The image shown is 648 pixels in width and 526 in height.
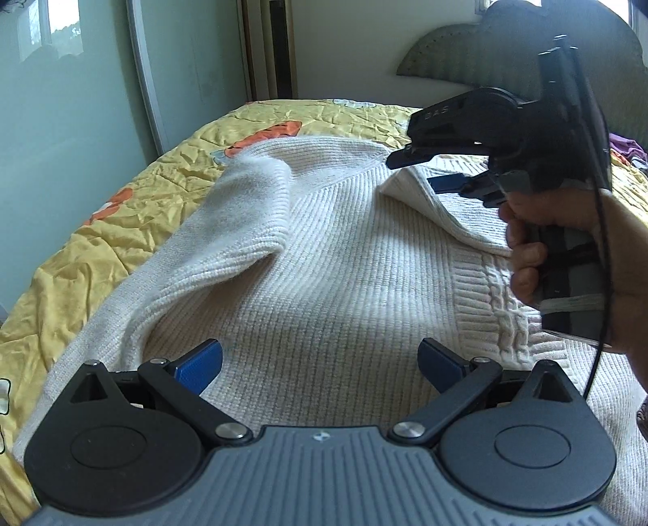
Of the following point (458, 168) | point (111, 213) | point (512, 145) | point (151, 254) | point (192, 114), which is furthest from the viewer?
point (192, 114)

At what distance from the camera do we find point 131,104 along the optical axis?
66.3cm

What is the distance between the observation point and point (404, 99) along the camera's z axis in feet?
4.17

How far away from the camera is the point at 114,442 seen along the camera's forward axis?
0.152 ft

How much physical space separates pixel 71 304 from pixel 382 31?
1496 mm

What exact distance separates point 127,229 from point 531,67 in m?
1.70

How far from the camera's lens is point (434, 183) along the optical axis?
25.8 centimetres

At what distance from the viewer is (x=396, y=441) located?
0.188ft

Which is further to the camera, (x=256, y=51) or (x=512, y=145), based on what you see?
(x=256, y=51)

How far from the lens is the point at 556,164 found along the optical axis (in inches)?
4.85

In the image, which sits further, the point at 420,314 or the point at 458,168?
the point at 458,168

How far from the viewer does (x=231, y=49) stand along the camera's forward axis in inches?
42.39

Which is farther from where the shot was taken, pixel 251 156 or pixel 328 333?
pixel 251 156

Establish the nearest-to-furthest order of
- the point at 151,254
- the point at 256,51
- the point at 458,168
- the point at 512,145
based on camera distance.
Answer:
the point at 512,145 < the point at 151,254 < the point at 458,168 < the point at 256,51

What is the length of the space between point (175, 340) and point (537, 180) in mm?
247

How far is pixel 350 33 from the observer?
108.6 cm

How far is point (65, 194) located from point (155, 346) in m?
0.65

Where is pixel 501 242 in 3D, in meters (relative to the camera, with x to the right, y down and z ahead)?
(0.173, -0.025, 0.253)

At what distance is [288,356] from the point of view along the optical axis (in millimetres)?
166

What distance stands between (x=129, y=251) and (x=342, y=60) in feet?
4.48

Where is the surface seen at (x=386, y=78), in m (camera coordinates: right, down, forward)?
(0.311, -0.906, 1.217)

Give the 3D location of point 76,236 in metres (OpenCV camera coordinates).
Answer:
(-0.301, -0.040, 0.283)

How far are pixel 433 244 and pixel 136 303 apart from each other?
0.824 ft
